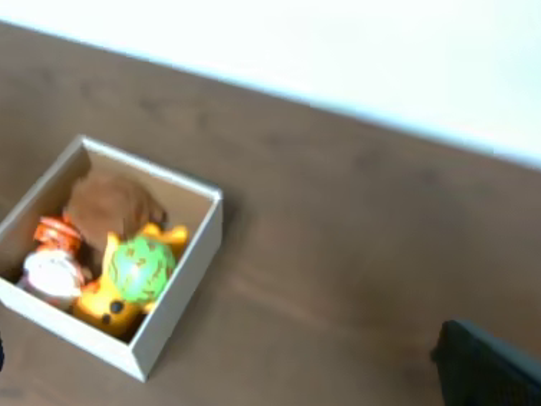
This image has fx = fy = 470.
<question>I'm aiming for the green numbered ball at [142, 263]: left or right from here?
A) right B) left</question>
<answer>B) left</answer>
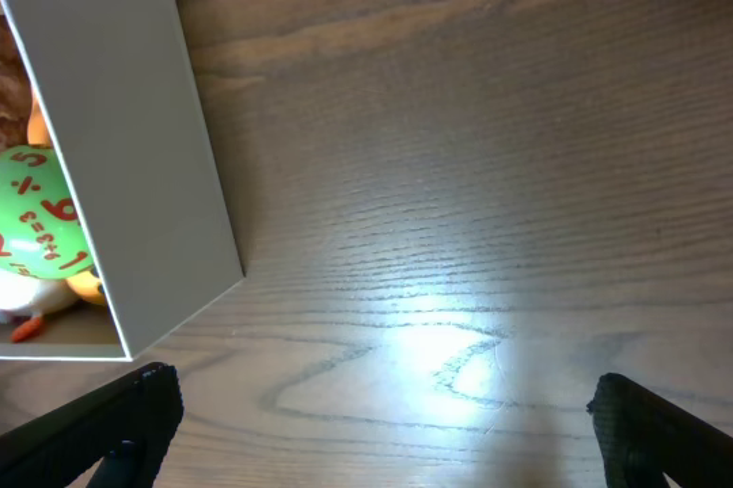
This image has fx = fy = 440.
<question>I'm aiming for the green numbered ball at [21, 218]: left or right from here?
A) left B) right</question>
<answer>A) left</answer>
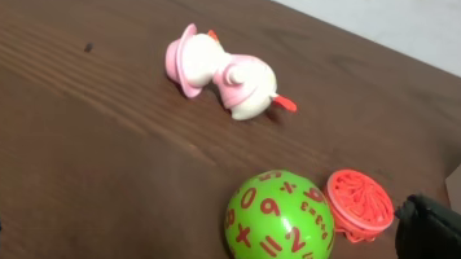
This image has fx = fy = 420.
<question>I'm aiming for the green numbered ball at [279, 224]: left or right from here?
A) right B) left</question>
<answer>A) right</answer>
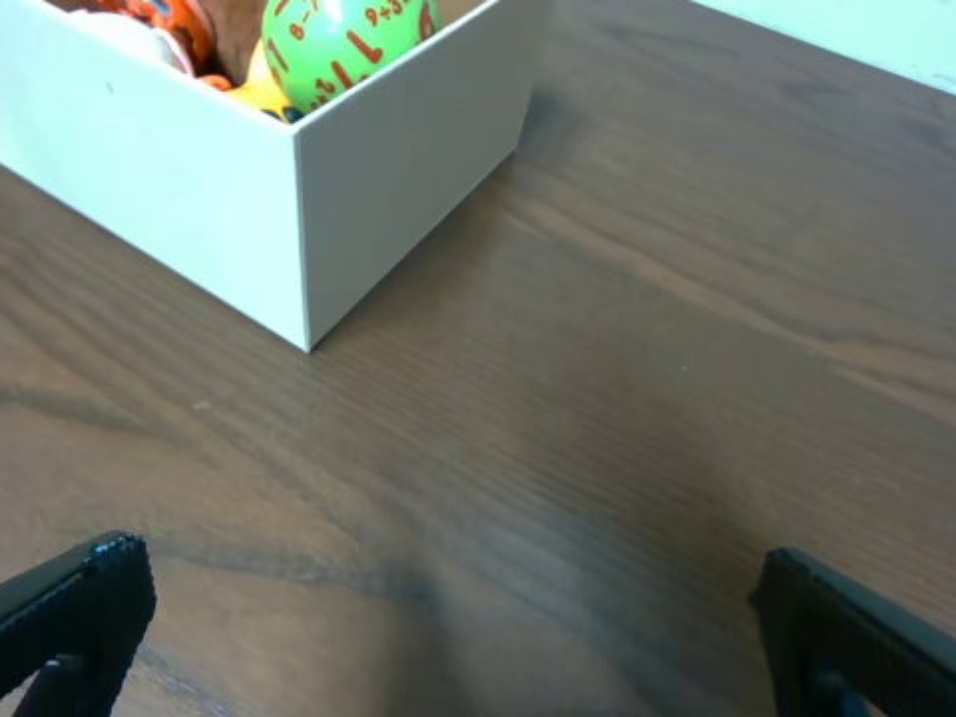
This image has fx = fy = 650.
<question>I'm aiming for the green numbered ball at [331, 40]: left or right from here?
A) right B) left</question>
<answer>B) left</answer>
